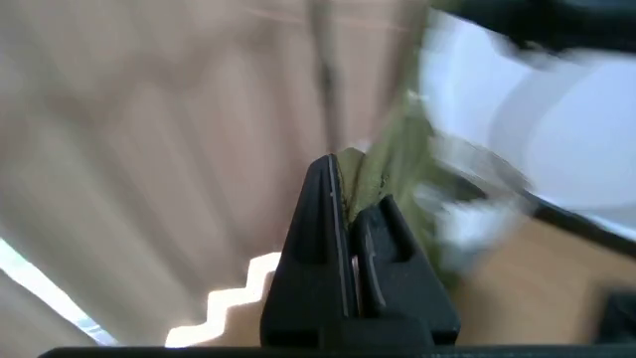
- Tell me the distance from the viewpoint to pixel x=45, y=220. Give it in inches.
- Approximately 26.0 in
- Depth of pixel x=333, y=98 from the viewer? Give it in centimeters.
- Approximately 112.1 cm
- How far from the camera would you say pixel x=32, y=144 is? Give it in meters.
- Approximately 0.582 m
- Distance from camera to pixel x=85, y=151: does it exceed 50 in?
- No
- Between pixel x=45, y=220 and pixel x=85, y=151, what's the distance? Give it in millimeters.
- Approximately 169 mm
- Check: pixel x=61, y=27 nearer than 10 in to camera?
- No
